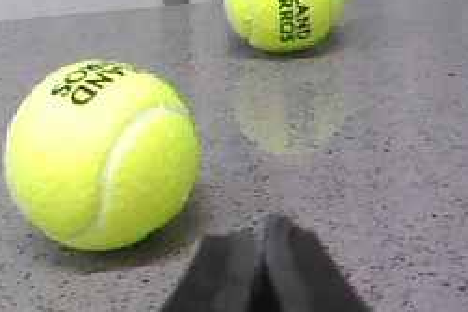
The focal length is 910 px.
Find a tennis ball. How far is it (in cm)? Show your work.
Position in the image: (103, 153)
Edges: (4, 156), (197, 156)
Size in pixels = 197 - 4 = 193 px
Actual size: about 6.8 cm
Depth = focal length * actual size / size in pixels = 910 * 6.8 / 193 = 32.1 cm
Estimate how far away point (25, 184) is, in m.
0.312
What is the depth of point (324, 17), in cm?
51.0
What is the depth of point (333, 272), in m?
0.104
